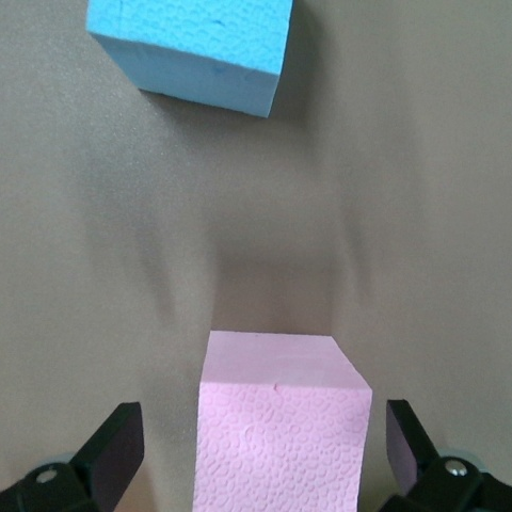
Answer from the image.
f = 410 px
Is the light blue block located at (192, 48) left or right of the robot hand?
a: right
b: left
b
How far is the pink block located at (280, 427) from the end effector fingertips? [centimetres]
2.5 centimetres.
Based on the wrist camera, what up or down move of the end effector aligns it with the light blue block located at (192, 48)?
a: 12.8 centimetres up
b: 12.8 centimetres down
a
